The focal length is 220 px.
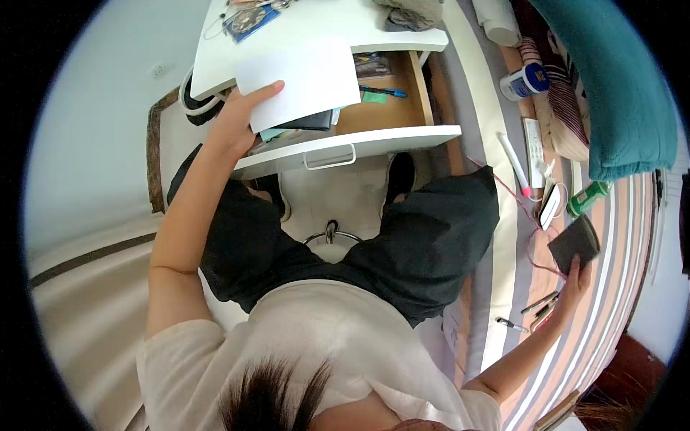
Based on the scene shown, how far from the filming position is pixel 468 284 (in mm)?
440

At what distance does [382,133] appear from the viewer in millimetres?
305

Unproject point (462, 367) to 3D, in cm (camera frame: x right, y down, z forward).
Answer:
(29.9, 42.2, 49.3)

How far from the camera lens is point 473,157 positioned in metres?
0.355

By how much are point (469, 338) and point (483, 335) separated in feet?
0.126

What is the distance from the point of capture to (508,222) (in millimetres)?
358

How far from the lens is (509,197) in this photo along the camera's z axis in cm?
34.6

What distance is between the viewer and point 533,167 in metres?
0.328

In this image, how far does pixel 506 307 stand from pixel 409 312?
24.1 centimetres

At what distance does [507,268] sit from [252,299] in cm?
52.0

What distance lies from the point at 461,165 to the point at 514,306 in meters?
0.347

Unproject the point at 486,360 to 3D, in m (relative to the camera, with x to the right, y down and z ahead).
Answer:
(0.323, 0.353, 0.414)

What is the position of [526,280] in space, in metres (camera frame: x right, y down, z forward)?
(0.377, 0.130, 0.384)

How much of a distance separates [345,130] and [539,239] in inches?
19.00

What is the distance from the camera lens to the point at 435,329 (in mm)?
848

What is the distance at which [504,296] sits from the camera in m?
0.392

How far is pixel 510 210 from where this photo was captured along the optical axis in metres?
0.352
